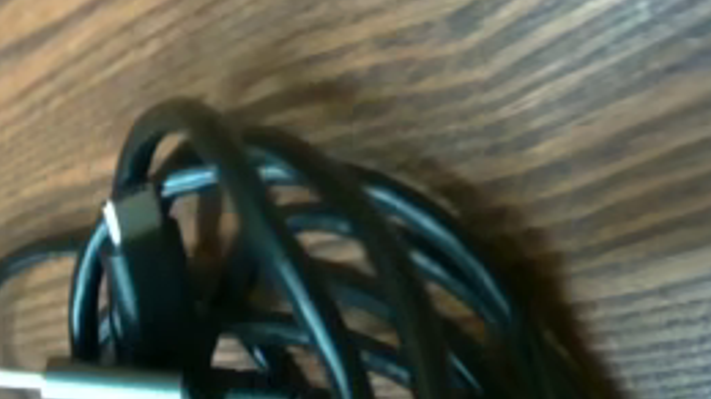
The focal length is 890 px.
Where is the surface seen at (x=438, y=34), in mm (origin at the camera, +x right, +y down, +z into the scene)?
(11, -21, 118)

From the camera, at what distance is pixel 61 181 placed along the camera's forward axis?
6.82 inches

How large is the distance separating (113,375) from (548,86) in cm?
7.1

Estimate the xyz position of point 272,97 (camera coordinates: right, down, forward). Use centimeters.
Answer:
(-1.3, -1.6, 13.7)

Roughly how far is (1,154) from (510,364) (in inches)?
4.53

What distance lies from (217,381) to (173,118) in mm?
40

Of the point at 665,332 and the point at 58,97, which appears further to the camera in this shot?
the point at 58,97

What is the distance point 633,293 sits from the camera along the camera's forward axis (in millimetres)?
117

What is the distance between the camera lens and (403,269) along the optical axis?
101mm

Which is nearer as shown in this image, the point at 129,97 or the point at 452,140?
the point at 452,140

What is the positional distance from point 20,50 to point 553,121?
102 millimetres

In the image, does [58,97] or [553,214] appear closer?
[553,214]

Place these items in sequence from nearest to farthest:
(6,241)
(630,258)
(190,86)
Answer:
(630,258), (190,86), (6,241)

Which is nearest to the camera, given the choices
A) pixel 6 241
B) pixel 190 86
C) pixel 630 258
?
pixel 630 258

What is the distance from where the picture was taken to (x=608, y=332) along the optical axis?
0.121 metres

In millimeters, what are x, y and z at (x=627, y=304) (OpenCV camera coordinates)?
(36, 14, 119)

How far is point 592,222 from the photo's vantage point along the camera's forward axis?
0.383ft

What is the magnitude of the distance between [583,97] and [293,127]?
4.5 cm

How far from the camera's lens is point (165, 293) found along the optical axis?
12.5cm

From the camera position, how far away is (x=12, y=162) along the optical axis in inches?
7.09

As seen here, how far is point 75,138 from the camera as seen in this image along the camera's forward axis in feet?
0.545

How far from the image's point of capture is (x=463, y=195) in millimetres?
125
